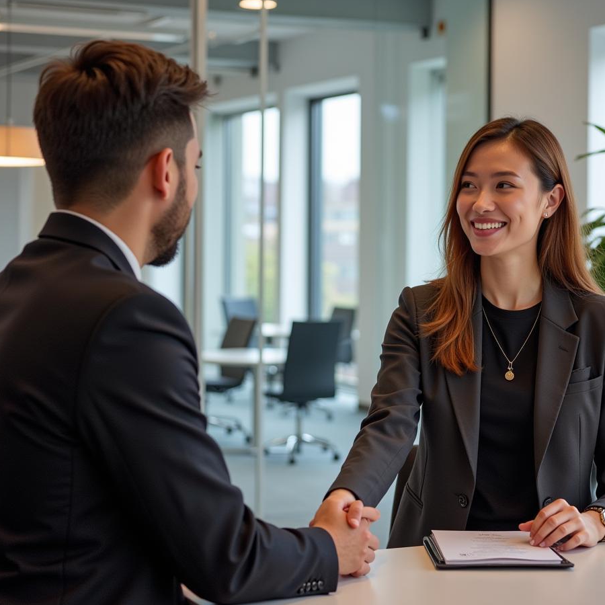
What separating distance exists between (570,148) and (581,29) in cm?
63

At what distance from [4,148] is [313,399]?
313 centimetres

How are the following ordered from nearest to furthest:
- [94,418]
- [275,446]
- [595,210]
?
1. [94,418]
2. [595,210]
3. [275,446]

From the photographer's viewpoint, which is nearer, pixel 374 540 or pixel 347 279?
pixel 374 540

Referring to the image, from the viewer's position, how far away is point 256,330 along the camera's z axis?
5.23 m

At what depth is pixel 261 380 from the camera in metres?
4.95

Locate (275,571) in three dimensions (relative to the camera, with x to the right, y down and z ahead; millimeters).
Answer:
(-39, 388, 1387)

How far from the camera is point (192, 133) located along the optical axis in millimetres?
1440

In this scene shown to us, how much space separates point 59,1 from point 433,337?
3.06 m

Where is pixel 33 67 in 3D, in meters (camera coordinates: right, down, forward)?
(-1.20, -1.04, 4.26)

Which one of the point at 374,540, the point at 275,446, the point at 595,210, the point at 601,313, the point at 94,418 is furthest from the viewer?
the point at 275,446

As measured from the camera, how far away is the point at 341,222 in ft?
32.3

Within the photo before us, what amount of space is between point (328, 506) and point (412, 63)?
3918mm

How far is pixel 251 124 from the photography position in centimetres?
523

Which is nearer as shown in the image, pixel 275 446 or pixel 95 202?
pixel 95 202

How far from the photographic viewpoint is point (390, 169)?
5.30m

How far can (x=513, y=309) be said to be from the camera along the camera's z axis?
2.26m

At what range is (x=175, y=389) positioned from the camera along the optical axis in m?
1.27

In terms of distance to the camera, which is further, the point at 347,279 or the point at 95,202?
the point at 347,279

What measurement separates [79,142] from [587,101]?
13.7 feet

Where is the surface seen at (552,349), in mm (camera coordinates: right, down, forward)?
(555, 105, 2117)

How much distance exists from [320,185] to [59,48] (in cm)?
558

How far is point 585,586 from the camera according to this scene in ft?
5.08
